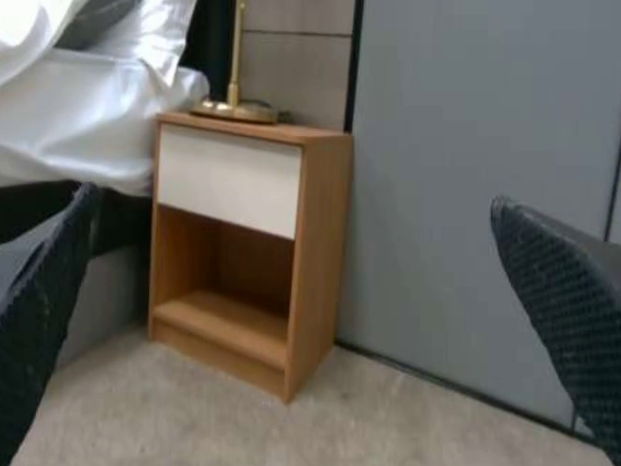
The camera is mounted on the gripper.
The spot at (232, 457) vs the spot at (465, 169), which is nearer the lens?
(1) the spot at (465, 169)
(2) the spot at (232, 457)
(2) the spot at (232, 457)
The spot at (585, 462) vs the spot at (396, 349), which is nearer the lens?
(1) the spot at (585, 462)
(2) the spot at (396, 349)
(1) the spot at (585, 462)
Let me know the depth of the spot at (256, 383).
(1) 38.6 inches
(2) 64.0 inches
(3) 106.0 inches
(1) 38.6 inches
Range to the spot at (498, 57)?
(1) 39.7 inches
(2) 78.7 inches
(1) 39.7 inches
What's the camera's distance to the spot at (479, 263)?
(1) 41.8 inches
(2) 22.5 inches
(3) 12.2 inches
(1) 41.8 inches
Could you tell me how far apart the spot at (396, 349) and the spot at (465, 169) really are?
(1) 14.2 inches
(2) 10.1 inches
(1) 14.2 inches
